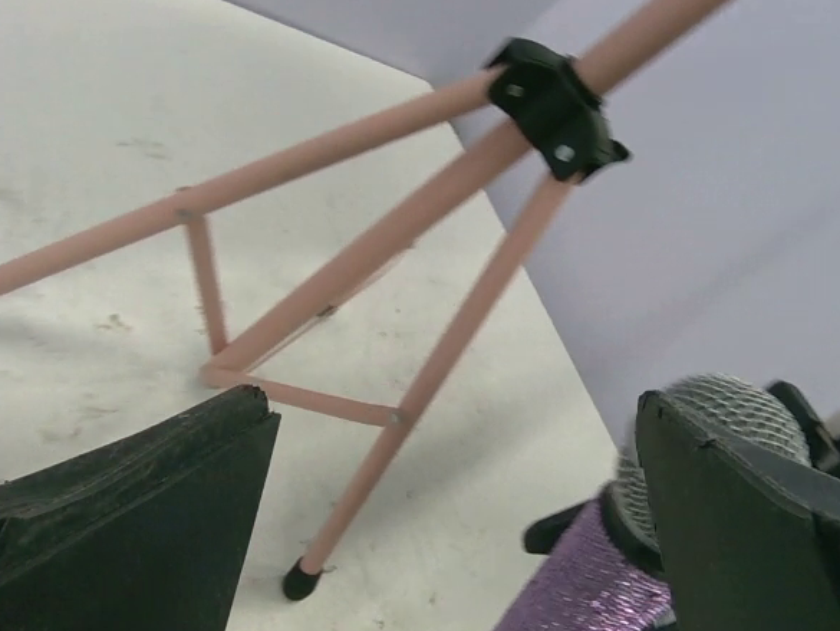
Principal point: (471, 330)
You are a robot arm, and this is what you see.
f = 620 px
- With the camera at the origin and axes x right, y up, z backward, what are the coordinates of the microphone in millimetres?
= [39, -89, -203]
